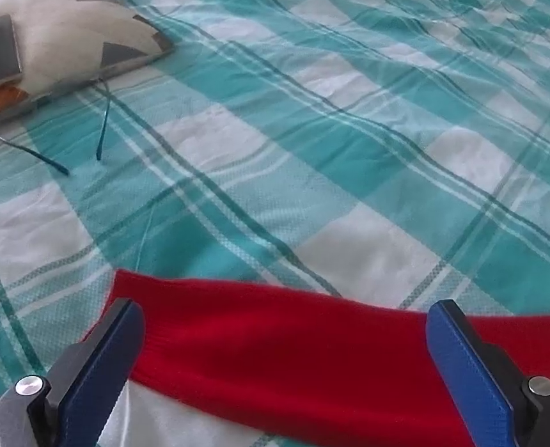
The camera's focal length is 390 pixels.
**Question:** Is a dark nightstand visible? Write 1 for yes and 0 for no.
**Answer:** 0

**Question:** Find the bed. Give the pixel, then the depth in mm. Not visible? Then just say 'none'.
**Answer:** x=352, y=130, 362 mm

